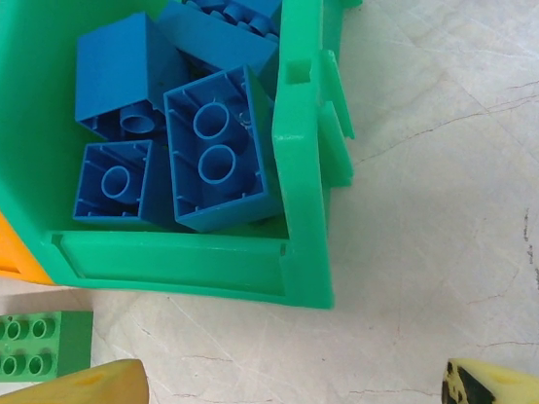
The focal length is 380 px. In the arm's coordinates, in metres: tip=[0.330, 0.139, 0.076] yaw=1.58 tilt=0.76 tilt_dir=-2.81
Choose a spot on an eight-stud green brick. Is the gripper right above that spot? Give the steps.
Eight-stud green brick: at (36, 346)
Where the gripper would land: (341, 361)
Gap right in the picture ≈ -0.138 m
Gap up in the picture ≈ 0.006 m
Picture right, in the arm's axes = (cos(yaw), sin(yaw)) = (cos(1.58), sin(1.58)) = (-0.009, 1.000)
Picture up, in the arm's axes = (-sin(yaw), cos(yaw)) = (-1.000, -0.009)
Move = gap right * picture right + gap up * picture up = -0.138 * (-0.009, 1.000) + 0.006 * (-1.000, -0.009) = (-0.005, -0.138) m
Goal = tip + move = (0.330, 0.139) + (-0.005, -0.138) = (0.325, 0.001) m
Length of the move = sqrt((-0.005)^2 + (-0.138)^2) = 0.138 m
Lined up (within 0.02 m)? 0.138 >= 0.02, so no
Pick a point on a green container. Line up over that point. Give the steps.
Green container: at (274, 260)
Where the gripper would land: (341, 361)
Gap right in the picture ≈ -0.013 m
Gap up in the picture ≈ 0.033 m
Picture right, in the arm's axes = (cos(yaw), sin(yaw)) = (cos(1.58), sin(1.58)) = (-0.009, 1.000)
Picture up, in the arm's axes = (-sin(yaw), cos(yaw)) = (-1.000, -0.009)
Move = gap right * picture right + gap up * picture up = -0.013 * (-0.009, 1.000) + 0.033 * (-1.000, -0.009) = (-0.033, -0.013) m
Goal = tip + move = (0.330, 0.139) + (-0.033, -0.013) = (0.297, 0.126) m
Length of the move = sqrt((-0.033)^2 + (-0.013)^2) = 0.035 m
Lined up already (within 0.02 m)? 0.035 >= 0.02, so no
